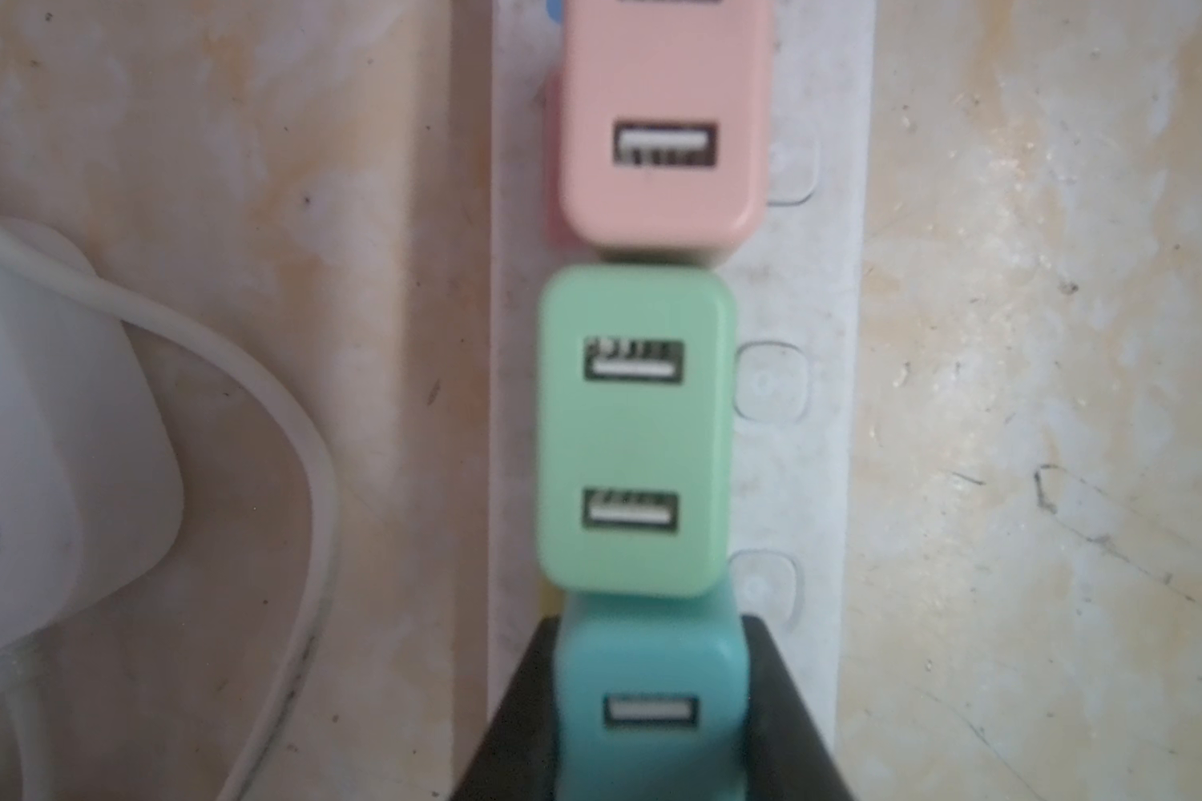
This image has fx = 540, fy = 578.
Question: What's the real length of the seated green adapter located at [636, 326], longest dimension in centimetres?
Answer: About 4 centimetres.

Question: Depth of the seated green adapter located at [636, 326] from the viewer in centimetres?
Answer: About 7 centimetres.

Question: Does the seated green adapter located at [636, 326] stretch wider than 1 centimetre? (Y/N)
Answer: Y.

Question: What is the distance between the camera and the teal plug located at [652, 666] in centimetres?
Answer: About 7 centimetres.

